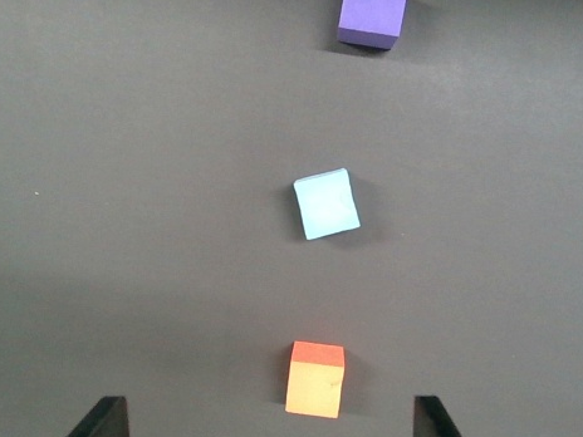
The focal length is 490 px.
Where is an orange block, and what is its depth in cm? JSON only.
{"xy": [316, 382], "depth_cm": 54.2}
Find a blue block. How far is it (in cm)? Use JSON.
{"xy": [327, 205], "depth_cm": 51.8}
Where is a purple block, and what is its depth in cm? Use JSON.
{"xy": [372, 5], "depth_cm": 47.8}
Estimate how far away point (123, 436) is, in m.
0.149
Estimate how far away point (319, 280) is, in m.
0.585
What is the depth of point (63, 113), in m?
0.575
